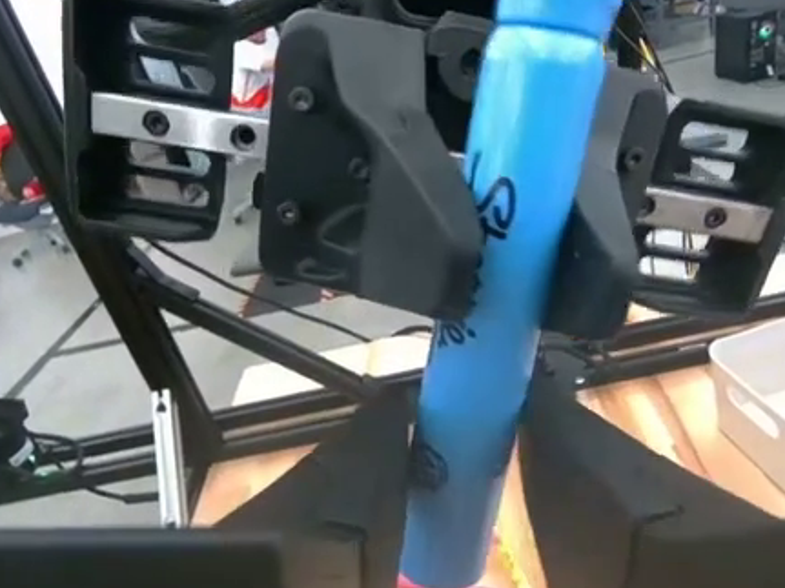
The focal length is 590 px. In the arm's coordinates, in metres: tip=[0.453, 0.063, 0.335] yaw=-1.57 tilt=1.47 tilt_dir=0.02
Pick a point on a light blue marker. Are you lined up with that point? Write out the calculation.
Light blue marker: pixel (541, 79)
Going straight down, the gripper lands at: (464, 404)
Gap right in the picture ~ 0.019 m
Gap up in the picture ~ -0.006 m (measured in the arm's xy plane; from this camera angle, the point appears above the landing spot)
Picture right, in the arm's axes = (cos(yaw), sin(yaw)) = (cos(-1.57), sin(-1.57)) = (0.001, -1.000)
Picture up, in the arm's axes = (-sin(yaw), cos(yaw)) = (1.000, 0.001)
Move = gap right * picture right + gap up * picture up = 0.019 * (0.001, -1.000) + (-0.006) * (1.000, 0.001) = (-0.006, -0.019) m
New position = tip + move = (0.453, 0.063) + (-0.006, -0.019) = (0.447, 0.044) m
Distance to move = sqrt((-0.006)**2 + (-0.019)**2) = 0.01992 m
Lined up (within 0.02 m)? 0.01992 < 0.02, so yes
